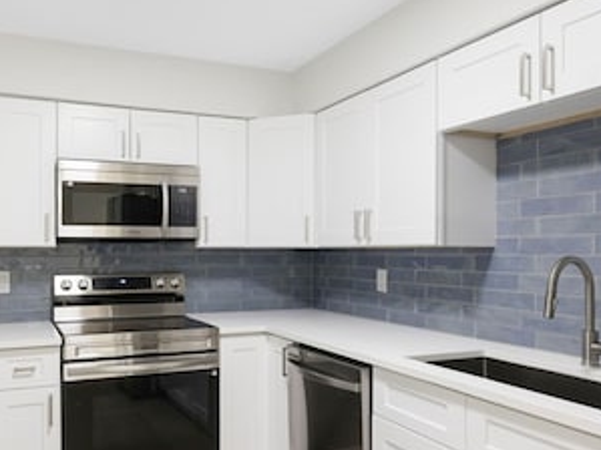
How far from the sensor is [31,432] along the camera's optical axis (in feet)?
7.40

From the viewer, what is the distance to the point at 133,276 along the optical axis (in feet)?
9.95

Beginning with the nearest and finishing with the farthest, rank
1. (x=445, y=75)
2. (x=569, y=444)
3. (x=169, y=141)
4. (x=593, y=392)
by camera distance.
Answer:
1. (x=569, y=444)
2. (x=593, y=392)
3. (x=445, y=75)
4. (x=169, y=141)

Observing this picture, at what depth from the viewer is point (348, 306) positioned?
339cm

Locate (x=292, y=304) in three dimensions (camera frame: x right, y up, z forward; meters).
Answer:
(-0.09, -0.56, 3.66)

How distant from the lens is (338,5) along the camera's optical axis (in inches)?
98.7

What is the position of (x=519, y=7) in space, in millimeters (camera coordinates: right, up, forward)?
(716, 732, 1974)

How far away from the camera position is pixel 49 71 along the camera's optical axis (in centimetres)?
263

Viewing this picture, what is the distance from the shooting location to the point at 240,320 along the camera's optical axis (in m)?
3.06

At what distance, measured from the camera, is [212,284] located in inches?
132

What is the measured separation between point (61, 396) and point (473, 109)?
2.18m

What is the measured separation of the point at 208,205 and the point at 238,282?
640mm

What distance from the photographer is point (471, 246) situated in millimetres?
2424

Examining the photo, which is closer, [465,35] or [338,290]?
[465,35]

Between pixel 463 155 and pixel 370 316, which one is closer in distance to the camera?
pixel 463 155

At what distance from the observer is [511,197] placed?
7.99 ft

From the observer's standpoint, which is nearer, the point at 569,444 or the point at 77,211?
the point at 569,444

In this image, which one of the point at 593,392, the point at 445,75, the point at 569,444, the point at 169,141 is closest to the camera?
the point at 569,444

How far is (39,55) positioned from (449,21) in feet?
6.45

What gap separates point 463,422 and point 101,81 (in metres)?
2.37

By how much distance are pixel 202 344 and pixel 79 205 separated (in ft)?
3.19

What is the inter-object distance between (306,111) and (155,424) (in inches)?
78.9

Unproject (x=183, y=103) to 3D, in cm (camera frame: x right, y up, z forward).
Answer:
(-70, 70, 303)
